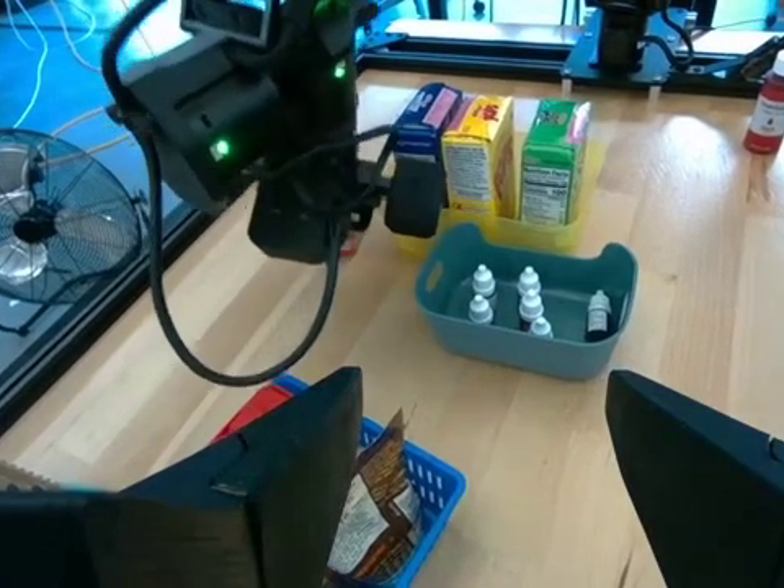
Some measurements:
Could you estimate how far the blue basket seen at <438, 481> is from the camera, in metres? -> 0.308 m
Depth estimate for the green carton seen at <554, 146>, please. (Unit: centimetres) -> 38.5 cm
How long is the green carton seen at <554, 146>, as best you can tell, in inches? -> 3.8 in
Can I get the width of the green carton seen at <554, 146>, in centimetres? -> 4.3 cm
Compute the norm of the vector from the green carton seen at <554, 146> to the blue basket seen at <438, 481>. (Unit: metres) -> 0.246 m
